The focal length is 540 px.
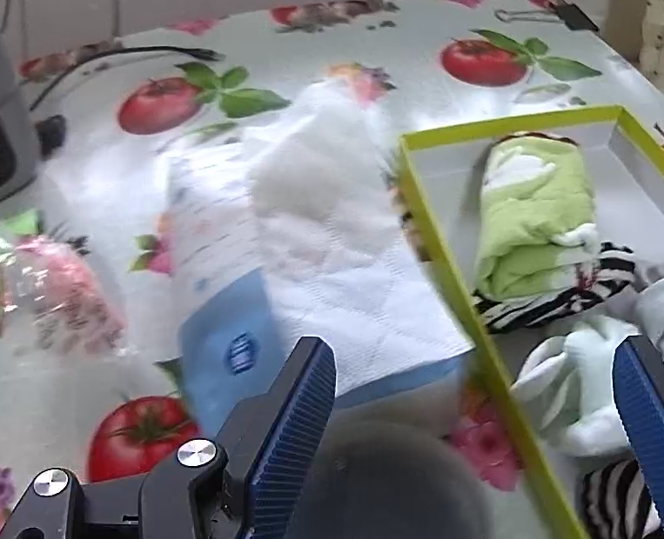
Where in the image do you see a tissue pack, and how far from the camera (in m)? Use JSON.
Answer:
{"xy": [317, 259], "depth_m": 0.192}

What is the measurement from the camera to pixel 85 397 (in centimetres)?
23.2

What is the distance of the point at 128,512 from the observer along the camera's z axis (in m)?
0.077

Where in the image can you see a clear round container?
(385, 537)

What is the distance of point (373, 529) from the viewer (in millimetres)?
142

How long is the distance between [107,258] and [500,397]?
0.213 meters

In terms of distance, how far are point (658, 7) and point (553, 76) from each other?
11.42 inches

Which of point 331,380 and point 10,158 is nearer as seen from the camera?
point 331,380

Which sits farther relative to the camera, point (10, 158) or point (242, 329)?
point (10, 158)

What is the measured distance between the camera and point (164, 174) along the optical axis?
31.6 cm

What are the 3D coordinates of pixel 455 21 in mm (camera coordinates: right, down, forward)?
(98, -210, 410)

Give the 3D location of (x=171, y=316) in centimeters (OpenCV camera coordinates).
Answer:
(-8.0, 2.4, 25.6)

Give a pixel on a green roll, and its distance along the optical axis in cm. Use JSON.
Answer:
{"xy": [533, 215], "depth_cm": 19.9}

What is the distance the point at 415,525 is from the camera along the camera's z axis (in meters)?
0.141

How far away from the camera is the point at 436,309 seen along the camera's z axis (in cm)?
17.3

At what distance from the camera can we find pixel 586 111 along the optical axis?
285 millimetres

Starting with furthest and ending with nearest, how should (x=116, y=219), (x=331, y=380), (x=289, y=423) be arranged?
1. (x=116, y=219)
2. (x=331, y=380)
3. (x=289, y=423)

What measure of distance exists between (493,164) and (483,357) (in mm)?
105

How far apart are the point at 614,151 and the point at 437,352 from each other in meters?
0.227

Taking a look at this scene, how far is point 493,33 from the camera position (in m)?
0.399
